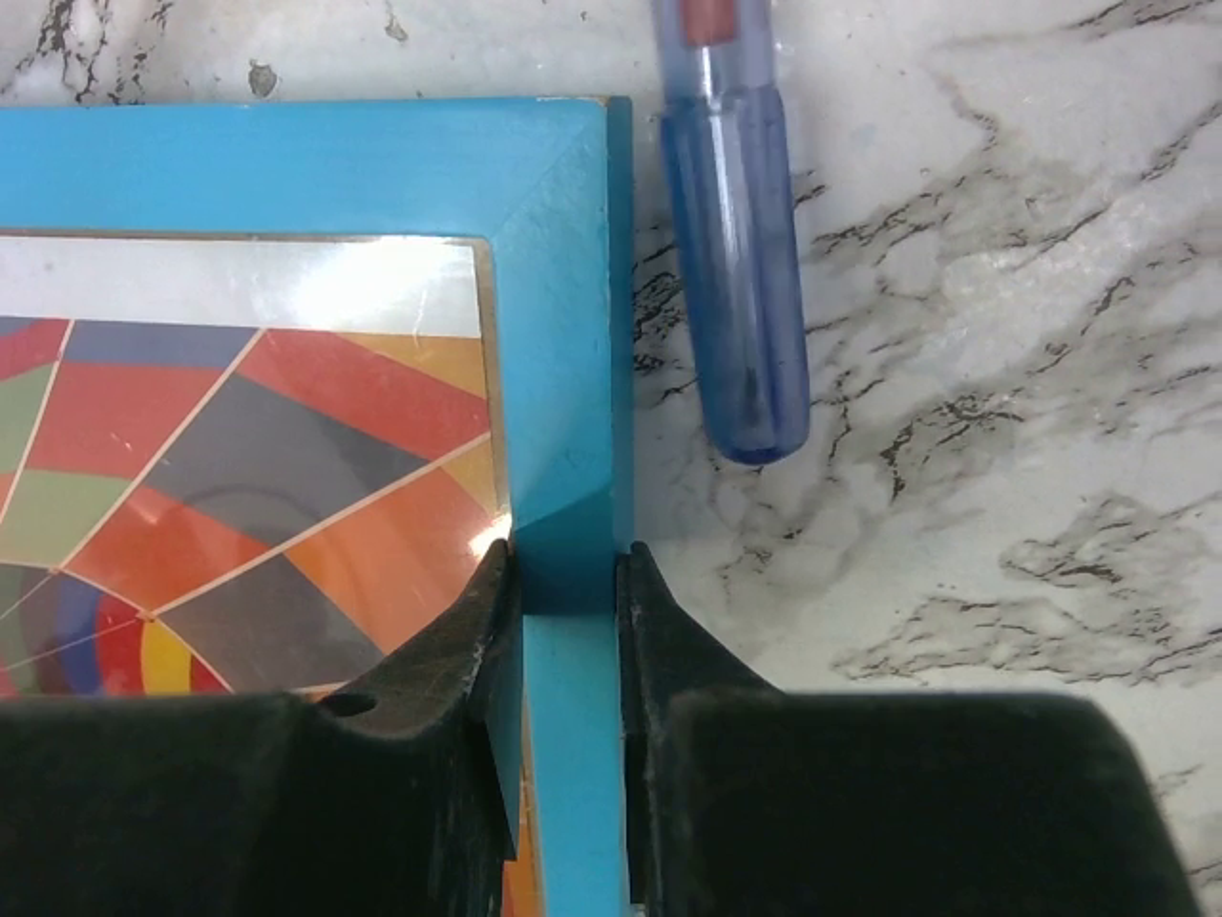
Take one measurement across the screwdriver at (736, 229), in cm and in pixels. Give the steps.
Real span: about 1.9 cm
Endpoints: (676, 235), (793, 224)
Span in pixels = sqrt((793 - 676)^2 + (235 - 224)^2) = 118 px
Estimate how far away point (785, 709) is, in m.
0.03
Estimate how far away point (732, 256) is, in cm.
11.4
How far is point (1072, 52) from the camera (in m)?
0.11
